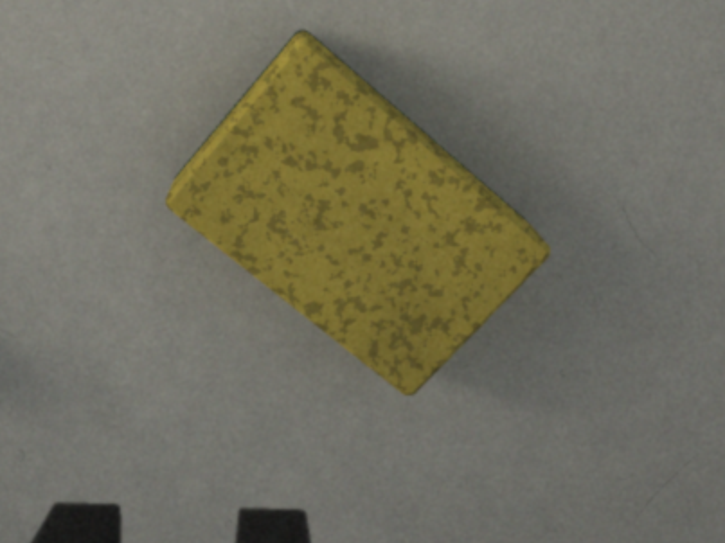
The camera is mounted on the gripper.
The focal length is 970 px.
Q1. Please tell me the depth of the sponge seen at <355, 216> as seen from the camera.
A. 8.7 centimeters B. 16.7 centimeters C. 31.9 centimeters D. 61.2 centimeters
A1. C.

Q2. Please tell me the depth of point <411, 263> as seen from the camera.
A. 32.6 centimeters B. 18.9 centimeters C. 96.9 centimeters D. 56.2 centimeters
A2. A.

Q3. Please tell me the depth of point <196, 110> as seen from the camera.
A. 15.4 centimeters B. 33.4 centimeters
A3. B.

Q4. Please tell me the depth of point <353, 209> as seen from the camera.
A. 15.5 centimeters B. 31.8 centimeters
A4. B.

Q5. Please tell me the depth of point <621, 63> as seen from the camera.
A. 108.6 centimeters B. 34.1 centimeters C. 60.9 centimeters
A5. B.

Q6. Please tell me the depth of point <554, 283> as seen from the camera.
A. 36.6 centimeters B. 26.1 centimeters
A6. A.

